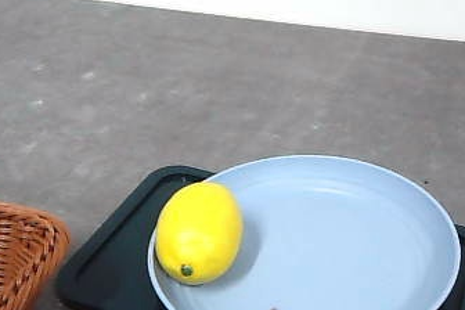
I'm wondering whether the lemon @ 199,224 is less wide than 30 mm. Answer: No
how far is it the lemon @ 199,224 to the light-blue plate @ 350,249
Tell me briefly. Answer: The actual distance between the lemon @ 199,224 and the light-blue plate @ 350,249 is close to 110 mm.
